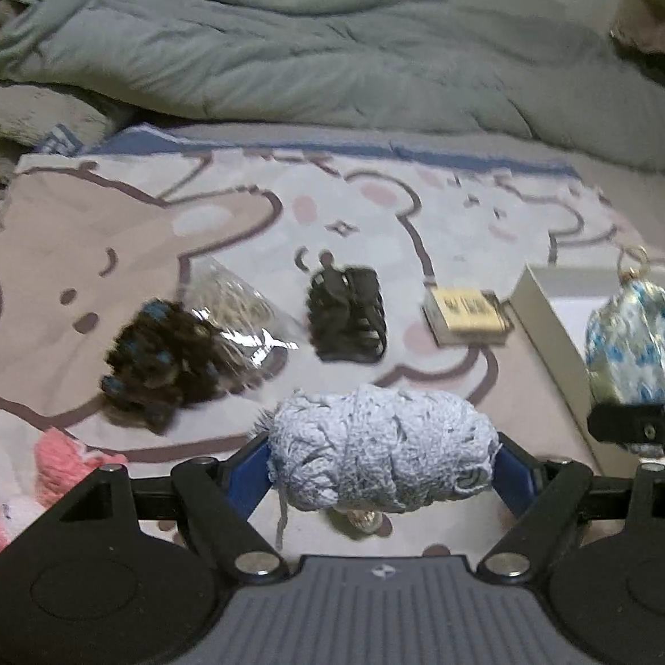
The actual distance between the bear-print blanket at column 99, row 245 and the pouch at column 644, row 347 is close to 0.47 meters.
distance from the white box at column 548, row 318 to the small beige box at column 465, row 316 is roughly 0.08 meters
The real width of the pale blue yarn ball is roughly 0.04 meters.
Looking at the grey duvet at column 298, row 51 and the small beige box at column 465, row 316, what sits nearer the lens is the small beige box.
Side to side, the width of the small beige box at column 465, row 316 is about 0.08 meters.
